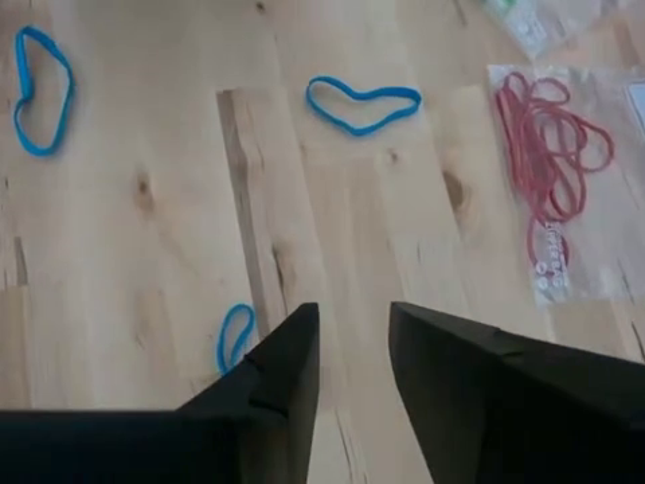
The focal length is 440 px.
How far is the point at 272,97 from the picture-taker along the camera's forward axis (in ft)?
0.891

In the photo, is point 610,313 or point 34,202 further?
point 610,313

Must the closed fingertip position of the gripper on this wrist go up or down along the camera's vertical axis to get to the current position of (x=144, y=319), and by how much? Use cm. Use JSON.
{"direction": "down", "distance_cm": 2.3}

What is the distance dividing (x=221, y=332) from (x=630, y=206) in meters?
0.278

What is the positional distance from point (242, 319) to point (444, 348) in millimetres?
178

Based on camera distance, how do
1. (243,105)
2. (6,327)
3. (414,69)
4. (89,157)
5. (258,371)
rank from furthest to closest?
1. (414,69)
2. (243,105)
3. (89,157)
4. (6,327)
5. (258,371)

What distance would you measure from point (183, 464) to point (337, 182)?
0.783 feet

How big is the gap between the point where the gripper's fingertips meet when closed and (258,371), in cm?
4.5

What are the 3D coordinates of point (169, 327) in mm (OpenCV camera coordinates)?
(-83, 46, 233)

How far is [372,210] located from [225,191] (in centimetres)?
8.9

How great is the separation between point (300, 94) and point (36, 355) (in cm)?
21.0

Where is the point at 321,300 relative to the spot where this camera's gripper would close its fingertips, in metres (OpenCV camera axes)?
(-0.008, 0.014, 0.140)

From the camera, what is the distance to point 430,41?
0.298 meters

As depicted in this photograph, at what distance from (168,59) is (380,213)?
16.2cm

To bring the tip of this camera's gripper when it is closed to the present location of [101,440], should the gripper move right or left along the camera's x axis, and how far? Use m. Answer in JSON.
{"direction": "left", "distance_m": 0.025}

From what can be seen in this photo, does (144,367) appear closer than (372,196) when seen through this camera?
Yes

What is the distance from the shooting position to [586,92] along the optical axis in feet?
1.012

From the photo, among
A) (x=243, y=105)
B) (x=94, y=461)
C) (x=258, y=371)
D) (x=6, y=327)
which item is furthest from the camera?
(x=243, y=105)

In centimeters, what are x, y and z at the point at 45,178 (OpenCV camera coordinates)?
(-15.7, -3.6, 24.0)

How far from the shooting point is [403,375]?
93 millimetres

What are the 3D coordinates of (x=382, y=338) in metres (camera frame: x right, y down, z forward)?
(0.034, 0.055, 0.250)

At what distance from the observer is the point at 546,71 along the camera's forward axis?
307 mm

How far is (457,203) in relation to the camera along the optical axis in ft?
0.904

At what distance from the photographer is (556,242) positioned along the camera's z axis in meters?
0.280

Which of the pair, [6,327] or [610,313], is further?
[610,313]

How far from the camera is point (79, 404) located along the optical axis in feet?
0.717

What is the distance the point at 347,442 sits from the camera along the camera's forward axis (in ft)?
0.771
